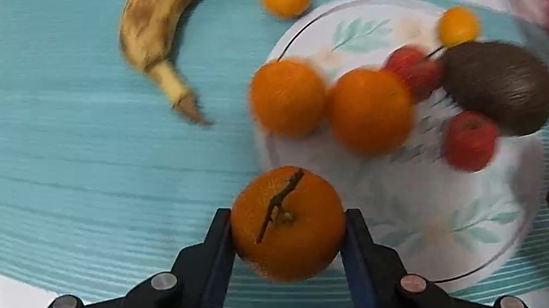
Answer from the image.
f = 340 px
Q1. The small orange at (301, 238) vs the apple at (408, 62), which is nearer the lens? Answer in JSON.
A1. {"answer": "small orange"}

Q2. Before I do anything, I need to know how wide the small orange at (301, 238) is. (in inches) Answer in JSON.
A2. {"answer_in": 1.4}

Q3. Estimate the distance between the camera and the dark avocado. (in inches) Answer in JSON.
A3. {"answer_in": 6.3}

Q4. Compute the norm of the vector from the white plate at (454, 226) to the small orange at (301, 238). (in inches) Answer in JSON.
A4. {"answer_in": 4.7}

